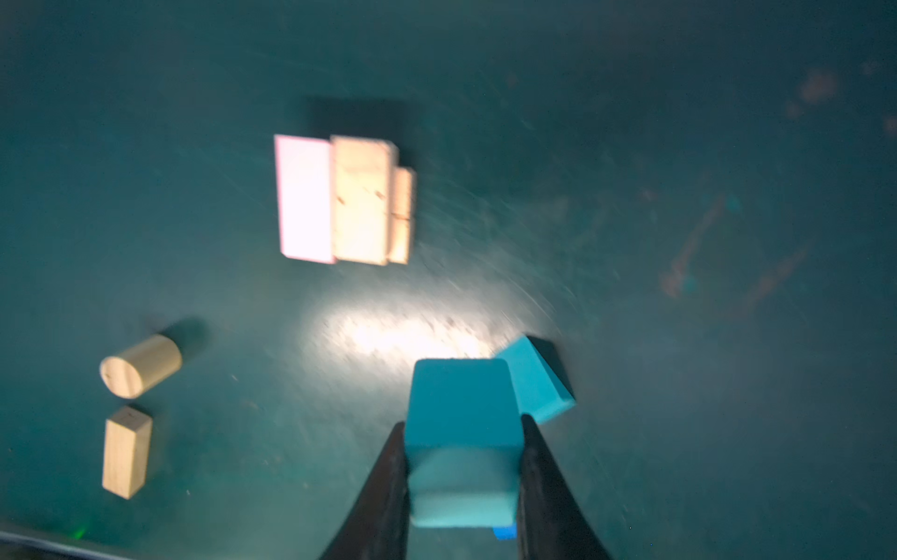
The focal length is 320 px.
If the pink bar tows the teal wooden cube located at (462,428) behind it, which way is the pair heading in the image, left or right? left
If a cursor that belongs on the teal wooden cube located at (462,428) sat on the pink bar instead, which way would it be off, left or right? left
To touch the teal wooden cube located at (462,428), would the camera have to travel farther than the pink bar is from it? no
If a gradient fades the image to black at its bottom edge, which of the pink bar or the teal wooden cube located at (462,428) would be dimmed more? the teal wooden cube
